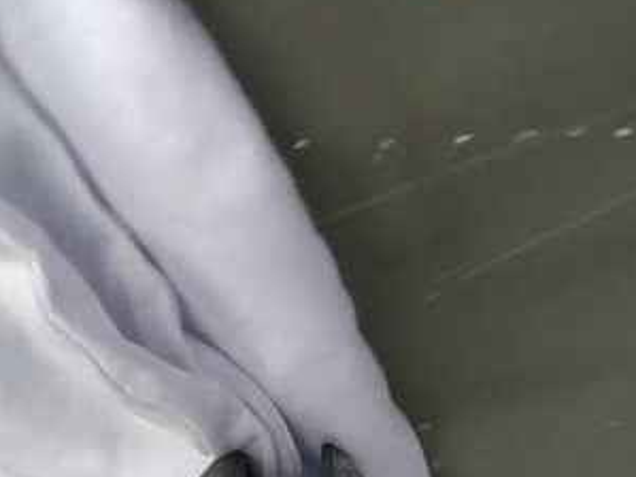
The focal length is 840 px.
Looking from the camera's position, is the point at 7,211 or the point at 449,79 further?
the point at 449,79

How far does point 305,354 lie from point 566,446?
6.6cm

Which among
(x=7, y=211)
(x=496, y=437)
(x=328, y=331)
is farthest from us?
(x=496, y=437)

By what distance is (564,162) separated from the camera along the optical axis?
0.151 meters

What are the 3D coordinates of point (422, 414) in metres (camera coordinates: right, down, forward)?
(0.021, 0.036, 0.168)

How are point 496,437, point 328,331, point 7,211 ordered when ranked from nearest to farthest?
point 7,211, point 328,331, point 496,437

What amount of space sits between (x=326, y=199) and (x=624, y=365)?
0.068 meters

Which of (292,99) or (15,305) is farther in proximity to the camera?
(292,99)

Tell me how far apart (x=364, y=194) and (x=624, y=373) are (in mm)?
64

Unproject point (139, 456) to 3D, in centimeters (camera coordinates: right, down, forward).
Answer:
(-3.1, 3.7, 13.9)

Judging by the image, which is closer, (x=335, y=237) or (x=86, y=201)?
(x=86, y=201)

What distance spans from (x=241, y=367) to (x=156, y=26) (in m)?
0.056

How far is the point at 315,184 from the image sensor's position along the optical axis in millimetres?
152

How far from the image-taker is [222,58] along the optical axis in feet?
0.475

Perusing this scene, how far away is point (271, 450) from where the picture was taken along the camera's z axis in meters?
0.139

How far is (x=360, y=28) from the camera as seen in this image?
14.3cm

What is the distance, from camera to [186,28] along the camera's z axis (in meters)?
0.127

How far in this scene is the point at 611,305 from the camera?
0.160 metres

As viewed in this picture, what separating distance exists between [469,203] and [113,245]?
0.208 feet

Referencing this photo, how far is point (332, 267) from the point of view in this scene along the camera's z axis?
14.5cm

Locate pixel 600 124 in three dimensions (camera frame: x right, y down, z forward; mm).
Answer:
(49, -19, 149)

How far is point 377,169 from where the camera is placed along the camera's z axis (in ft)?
0.496

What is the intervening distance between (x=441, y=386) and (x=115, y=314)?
6.8cm
